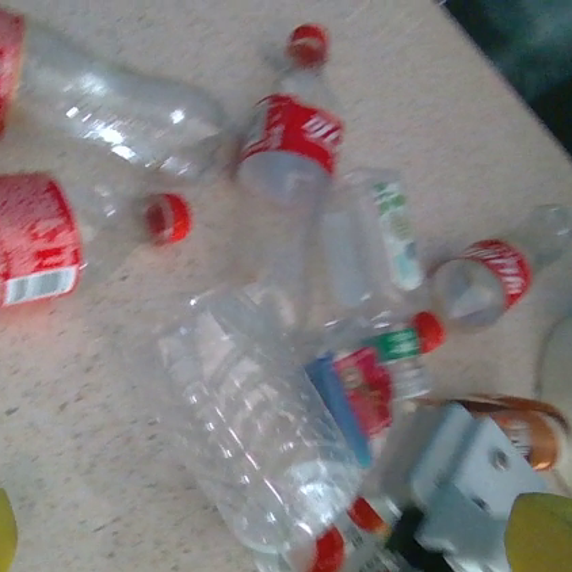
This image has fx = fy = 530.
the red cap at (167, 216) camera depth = 30.7 cm
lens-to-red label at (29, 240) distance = 23.4 cm
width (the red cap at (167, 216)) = 2.6 cm
